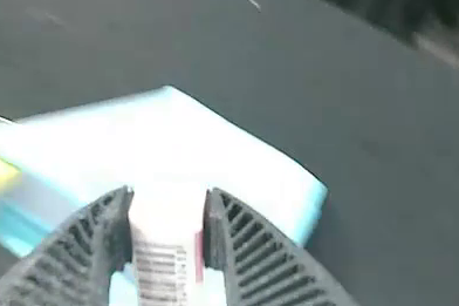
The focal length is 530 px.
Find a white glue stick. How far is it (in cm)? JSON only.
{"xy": [166, 265], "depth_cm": 12.4}
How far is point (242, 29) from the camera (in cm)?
44.3
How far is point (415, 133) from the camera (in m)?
0.398
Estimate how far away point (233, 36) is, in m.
0.437
